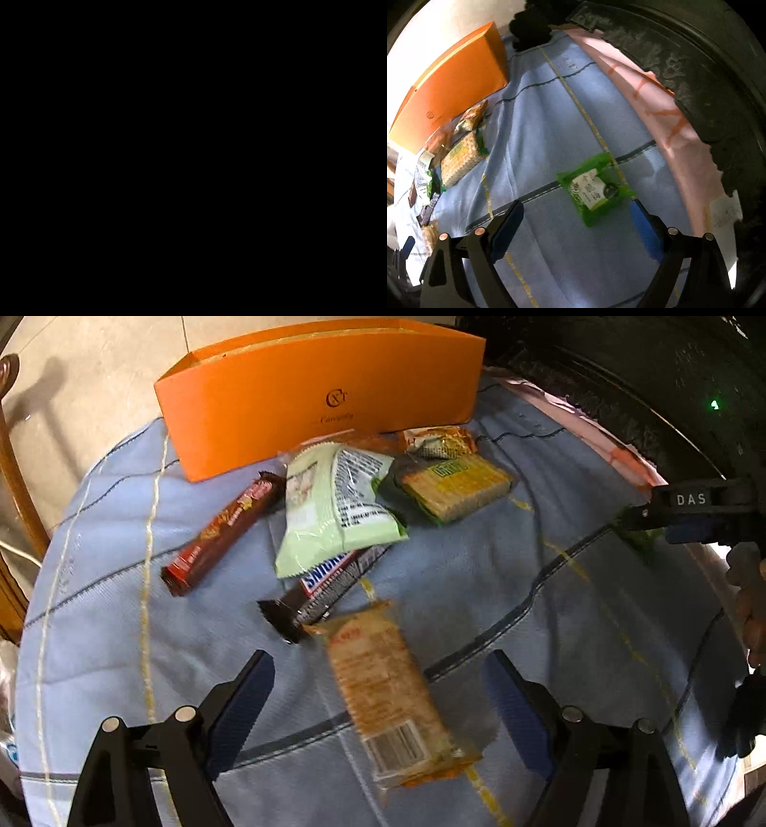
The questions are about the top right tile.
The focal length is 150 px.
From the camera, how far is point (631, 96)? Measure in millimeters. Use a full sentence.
Point (631, 96) sits 178 mm from the camera.
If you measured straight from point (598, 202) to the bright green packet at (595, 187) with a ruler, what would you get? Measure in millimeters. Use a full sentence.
Taking depth into account, point (598, 202) and the bright green packet at (595, 187) are 14 mm apart.
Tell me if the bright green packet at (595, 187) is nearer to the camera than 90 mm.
nope
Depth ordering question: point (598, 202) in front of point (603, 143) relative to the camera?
yep
